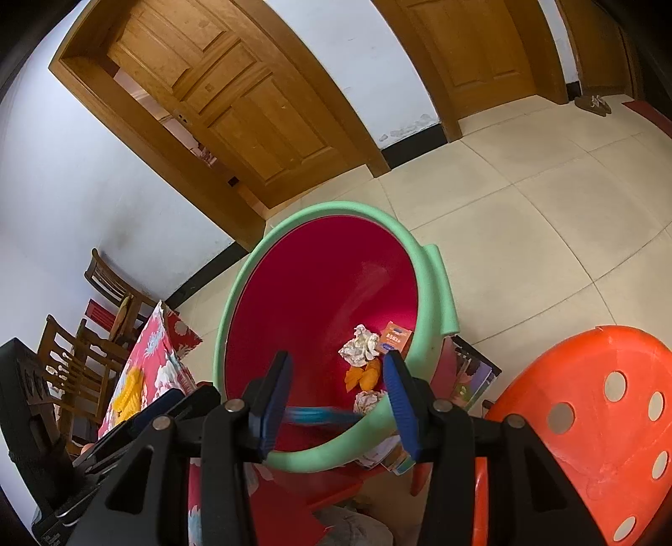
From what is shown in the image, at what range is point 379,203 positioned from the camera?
111.2 cm

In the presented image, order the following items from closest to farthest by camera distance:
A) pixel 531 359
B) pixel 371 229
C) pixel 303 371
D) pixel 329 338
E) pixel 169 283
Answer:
pixel 371 229, pixel 303 371, pixel 329 338, pixel 531 359, pixel 169 283

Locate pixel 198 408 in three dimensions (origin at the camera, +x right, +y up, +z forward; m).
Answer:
(-0.082, -0.070, 0.128)

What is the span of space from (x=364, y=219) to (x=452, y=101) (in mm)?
1416

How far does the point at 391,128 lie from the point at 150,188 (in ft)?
4.365

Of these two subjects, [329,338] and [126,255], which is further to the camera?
[126,255]

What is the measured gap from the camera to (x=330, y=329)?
16.01 inches

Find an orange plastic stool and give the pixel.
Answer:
(588, 420)

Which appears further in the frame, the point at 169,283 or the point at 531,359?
the point at 169,283

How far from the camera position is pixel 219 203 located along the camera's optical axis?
4.303 feet

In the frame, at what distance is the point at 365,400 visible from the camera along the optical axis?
35.7cm

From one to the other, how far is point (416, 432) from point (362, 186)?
4.362 ft

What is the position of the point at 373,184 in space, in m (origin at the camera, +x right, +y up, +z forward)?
(0.188, 0.543, 1.214)

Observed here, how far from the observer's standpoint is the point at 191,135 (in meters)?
1.311

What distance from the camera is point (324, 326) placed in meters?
0.398

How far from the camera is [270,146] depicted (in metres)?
1.320

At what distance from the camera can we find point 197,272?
1.655 metres

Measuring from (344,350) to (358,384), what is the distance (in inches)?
2.40
